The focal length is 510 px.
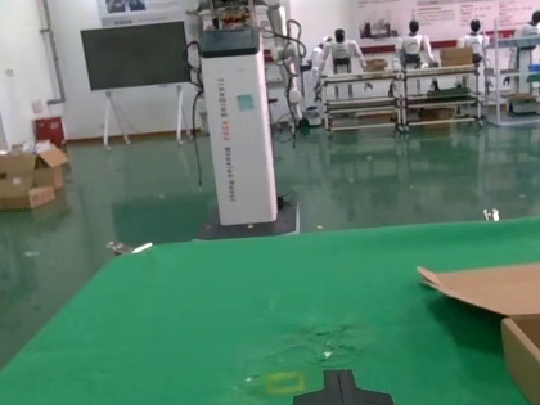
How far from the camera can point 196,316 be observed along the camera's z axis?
2.214ft

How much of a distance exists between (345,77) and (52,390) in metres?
5.74

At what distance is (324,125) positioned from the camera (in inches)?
243.93

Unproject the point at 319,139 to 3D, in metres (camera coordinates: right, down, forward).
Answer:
(0.563, -0.706, 5.650)

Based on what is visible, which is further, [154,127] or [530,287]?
[154,127]

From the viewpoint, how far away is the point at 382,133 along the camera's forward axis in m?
5.68

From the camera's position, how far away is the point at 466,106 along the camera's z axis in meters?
5.99

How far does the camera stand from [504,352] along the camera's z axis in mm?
513

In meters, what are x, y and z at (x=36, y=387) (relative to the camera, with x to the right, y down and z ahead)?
(-0.250, 0.199, 0.558)

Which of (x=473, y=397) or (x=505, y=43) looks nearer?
(x=473, y=397)

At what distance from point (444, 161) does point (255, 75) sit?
2350 mm

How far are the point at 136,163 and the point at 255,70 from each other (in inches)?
124.83

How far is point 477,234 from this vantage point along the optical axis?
85.6 centimetres

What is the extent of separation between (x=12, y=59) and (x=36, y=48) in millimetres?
481

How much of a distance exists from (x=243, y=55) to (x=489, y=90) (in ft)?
14.37

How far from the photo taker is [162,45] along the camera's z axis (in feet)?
21.60

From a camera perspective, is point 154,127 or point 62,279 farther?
point 154,127

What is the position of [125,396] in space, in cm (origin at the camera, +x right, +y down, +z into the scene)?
(-14.6, 19.7, 52.2)

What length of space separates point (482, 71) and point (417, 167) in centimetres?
235.5

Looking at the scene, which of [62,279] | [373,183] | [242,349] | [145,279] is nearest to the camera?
[242,349]

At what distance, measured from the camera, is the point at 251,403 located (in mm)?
485

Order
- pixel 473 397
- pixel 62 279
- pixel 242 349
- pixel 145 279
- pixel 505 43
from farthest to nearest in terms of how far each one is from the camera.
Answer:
1. pixel 505 43
2. pixel 62 279
3. pixel 145 279
4. pixel 242 349
5. pixel 473 397

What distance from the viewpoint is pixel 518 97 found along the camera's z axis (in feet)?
19.40
